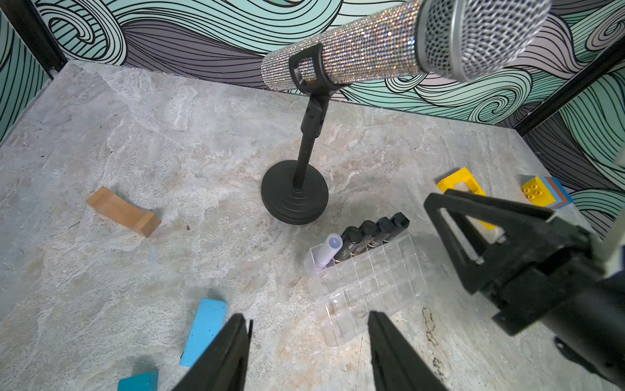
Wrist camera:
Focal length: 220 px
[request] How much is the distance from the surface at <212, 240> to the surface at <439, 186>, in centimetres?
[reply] 44.2 cm
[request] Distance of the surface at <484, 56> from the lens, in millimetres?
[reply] 109 mm
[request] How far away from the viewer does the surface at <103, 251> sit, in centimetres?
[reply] 26.4 cm
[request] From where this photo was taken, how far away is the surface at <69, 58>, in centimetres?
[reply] 42.3 cm
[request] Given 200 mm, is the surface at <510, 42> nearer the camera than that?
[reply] Yep
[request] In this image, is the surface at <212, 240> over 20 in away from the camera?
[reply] Nope
